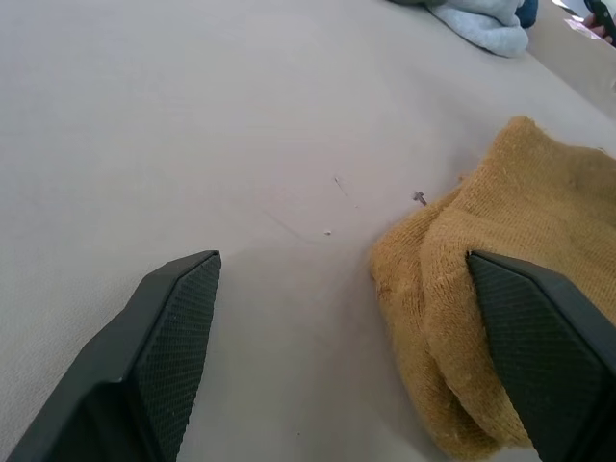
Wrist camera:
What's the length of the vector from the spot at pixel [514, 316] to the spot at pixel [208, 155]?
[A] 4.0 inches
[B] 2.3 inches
A
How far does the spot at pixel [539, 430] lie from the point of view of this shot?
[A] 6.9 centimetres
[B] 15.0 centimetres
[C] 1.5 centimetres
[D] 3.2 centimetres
A
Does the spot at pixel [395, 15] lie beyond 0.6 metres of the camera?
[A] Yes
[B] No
B
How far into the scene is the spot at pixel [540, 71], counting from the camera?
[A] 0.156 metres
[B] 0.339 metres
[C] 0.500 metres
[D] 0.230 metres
B
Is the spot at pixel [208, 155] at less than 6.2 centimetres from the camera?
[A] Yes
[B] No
B
